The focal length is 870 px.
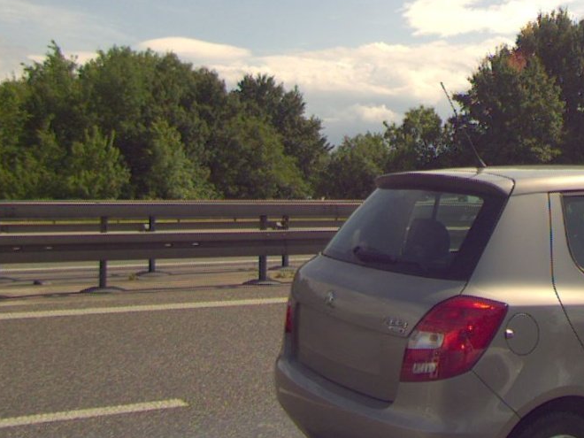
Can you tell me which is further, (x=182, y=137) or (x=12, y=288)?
(x=182, y=137)

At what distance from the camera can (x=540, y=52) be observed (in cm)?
4900

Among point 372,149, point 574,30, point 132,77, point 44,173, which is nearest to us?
point 372,149

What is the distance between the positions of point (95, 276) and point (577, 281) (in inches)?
320

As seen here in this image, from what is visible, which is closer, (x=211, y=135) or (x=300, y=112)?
(x=211, y=135)

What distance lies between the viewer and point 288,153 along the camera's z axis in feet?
212

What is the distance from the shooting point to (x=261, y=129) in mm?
62459

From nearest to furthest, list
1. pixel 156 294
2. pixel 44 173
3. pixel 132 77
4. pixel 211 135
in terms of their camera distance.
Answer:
1. pixel 156 294
2. pixel 44 173
3. pixel 132 77
4. pixel 211 135

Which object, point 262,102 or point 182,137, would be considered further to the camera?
point 262,102

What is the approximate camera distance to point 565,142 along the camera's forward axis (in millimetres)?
46242

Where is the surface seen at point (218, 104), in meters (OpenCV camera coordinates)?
(-4.96, -7.54, 60.83)

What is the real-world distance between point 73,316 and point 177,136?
46.4 m

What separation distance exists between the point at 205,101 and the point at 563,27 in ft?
80.7

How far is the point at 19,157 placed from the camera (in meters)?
51.8

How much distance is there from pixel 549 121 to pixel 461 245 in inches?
1668

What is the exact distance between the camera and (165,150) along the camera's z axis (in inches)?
2060

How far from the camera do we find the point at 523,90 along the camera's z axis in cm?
4275

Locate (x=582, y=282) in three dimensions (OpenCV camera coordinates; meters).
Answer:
(1.14, 0.25, 3.33)

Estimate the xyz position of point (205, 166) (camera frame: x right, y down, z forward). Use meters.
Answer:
(-5.53, -3.31, 58.40)

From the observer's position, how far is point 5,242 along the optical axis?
1010 cm

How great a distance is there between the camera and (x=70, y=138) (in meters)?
52.3

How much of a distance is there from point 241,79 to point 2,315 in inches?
2754

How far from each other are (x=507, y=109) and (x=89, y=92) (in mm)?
27460
